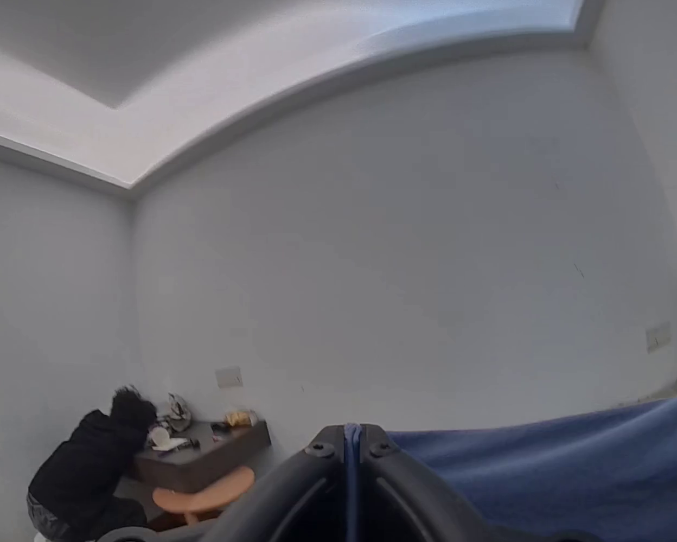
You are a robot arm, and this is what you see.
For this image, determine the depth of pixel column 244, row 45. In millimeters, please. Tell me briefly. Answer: From the lens, pixel column 244, row 45 is about 1437 millimeters away.
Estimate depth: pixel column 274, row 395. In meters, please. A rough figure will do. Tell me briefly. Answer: The distance from the camera to pixel column 274, row 395 is 1.46 meters.
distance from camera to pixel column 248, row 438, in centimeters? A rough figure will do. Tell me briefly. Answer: From the lens, pixel column 248, row 438 is about 130 centimeters away.
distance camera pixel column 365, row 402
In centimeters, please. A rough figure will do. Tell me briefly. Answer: The distance between the lens and pixel column 365, row 402 is 131 centimeters.
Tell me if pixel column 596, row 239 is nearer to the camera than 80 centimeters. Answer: No
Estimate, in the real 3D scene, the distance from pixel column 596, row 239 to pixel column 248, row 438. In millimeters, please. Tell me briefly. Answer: The distance from pixel column 596, row 239 to pixel column 248, row 438 is 1881 millimeters.
